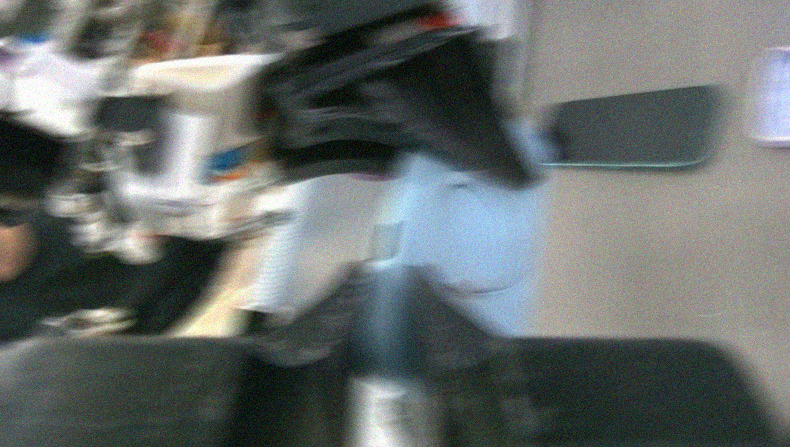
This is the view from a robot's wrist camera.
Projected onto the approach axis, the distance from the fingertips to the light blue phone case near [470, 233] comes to 3 cm.
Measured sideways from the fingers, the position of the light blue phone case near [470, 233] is 3 cm right.
